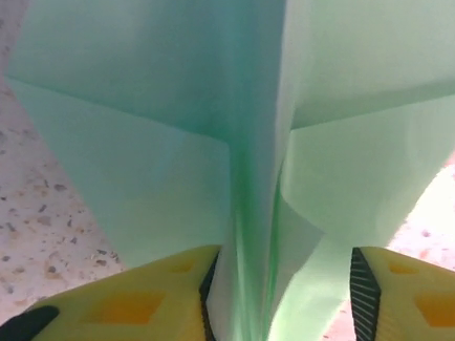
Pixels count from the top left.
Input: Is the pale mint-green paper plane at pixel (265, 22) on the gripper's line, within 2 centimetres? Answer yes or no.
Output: No
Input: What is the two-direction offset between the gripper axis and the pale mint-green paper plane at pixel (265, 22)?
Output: It's 0.7 centimetres to the left and 4.5 centimetres up in the gripper's frame.
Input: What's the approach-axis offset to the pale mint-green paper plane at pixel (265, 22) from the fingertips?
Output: About 4.4 centimetres along the axis.
